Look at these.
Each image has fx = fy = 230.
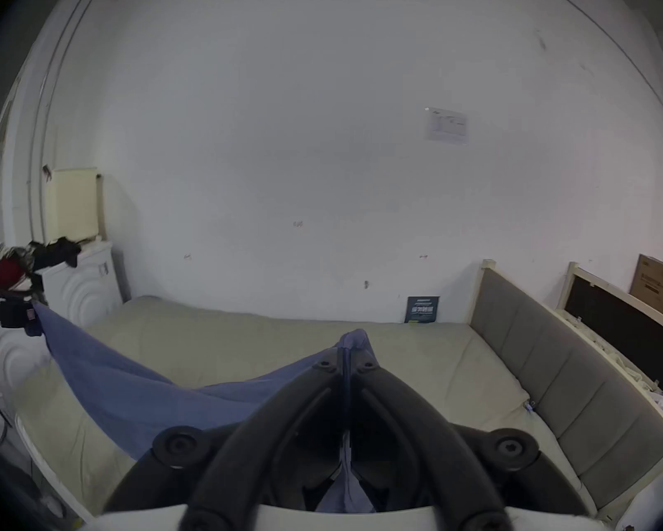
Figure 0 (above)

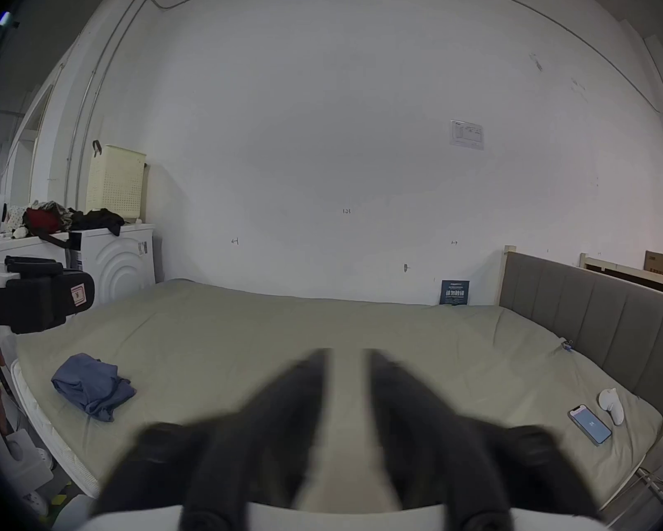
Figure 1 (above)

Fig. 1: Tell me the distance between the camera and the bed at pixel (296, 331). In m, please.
0.824 m
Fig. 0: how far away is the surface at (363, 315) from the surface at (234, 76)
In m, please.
1.387 m
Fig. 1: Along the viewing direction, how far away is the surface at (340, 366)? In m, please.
0.623 m
